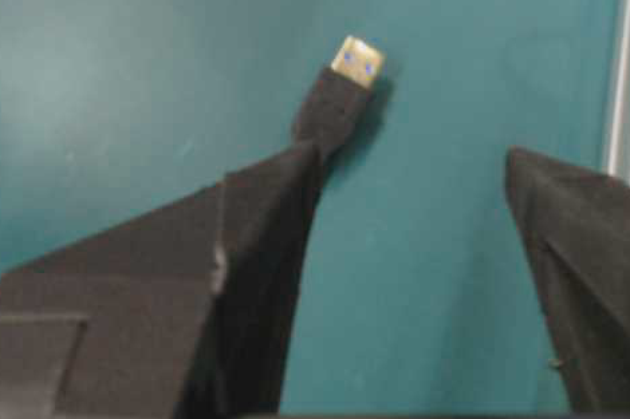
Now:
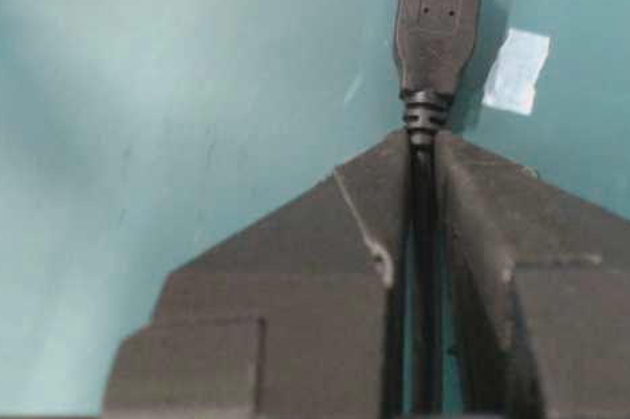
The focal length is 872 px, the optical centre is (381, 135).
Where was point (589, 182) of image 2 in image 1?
[318, 297]
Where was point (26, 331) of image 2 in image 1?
out of view
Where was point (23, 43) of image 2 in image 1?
out of view
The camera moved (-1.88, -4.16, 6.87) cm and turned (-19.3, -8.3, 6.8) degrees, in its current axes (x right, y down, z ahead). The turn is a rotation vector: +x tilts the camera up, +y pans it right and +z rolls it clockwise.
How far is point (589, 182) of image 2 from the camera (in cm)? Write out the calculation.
In image 1: (318, 297)
Lens distortion: small
Corrected for the turn = (318, 297) rotated by (19.3, 8.3, -6.8) degrees = (447, -1)
Parallax in y = -1 - 182 = -183 px
Pixels from centre = -1 - 135 = -136 px
Depth = (focal length * move down - pixels from centre * move ahead) / parallax = (872 * (-4.16) - (-136) * 6.87) / (-183) = (-3627.52 - (-934.32)) / (-183) = -2693.2 / (-183) = 14.7 cm
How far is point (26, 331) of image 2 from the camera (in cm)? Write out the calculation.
In image 1: out of view, so can't triangulate
Depth by eye ≈ 14.7 cm
